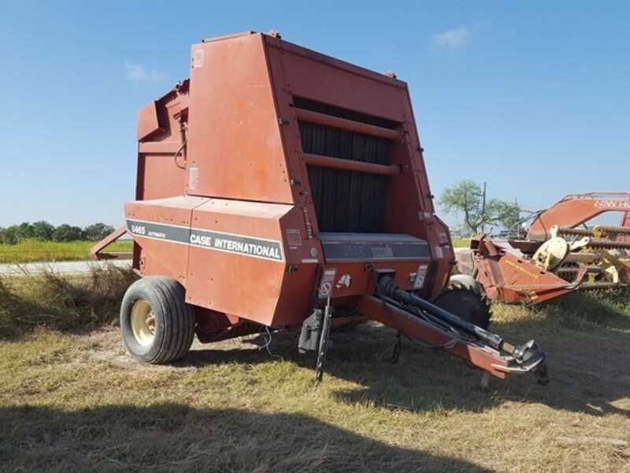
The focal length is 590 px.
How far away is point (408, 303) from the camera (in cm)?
497

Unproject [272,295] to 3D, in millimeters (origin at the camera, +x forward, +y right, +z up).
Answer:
(4367, -309, -431)

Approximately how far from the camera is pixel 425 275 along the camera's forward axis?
5582 mm

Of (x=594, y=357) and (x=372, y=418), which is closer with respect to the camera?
(x=372, y=418)

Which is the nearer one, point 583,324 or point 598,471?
point 598,471

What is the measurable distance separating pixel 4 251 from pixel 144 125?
10115mm

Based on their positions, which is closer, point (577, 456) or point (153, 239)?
point (577, 456)

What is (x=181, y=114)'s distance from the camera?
595 centimetres

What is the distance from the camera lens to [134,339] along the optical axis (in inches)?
219

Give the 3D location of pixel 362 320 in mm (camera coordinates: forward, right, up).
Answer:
(5207, 417, -735)

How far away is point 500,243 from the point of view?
8.56 m

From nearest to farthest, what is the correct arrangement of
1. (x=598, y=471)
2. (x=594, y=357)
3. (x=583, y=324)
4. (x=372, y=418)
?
(x=598, y=471) → (x=372, y=418) → (x=594, y=357) → (x=583, y=324)

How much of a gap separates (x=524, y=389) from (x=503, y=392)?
228 millimetres

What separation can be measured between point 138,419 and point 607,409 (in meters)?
3.38

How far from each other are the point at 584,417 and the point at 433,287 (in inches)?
73.7

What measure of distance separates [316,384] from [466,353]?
3.76ft

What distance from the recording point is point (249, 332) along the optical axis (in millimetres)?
5461

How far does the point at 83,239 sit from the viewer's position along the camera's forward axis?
2739 cm

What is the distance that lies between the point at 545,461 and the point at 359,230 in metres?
2.92

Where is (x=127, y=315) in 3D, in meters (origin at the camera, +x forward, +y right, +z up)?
(5.58, -1.75, -0.74)

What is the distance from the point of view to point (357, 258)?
15.8 ft

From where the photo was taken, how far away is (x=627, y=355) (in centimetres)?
650

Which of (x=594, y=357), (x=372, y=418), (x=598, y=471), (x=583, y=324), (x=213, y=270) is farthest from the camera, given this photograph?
(x=583, y=324)
